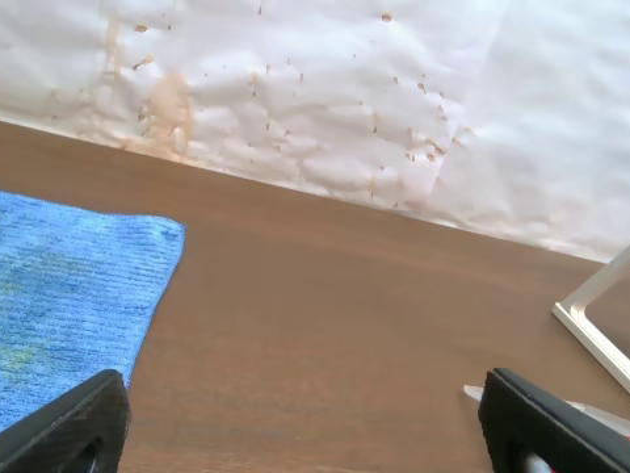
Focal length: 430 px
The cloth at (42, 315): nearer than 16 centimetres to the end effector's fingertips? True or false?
false
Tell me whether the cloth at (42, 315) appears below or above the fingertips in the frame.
above
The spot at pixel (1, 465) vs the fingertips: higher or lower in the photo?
lower
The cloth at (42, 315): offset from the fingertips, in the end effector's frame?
19.0 centimetres left, 11.0 centimetres down, 16.2 centimetres forward
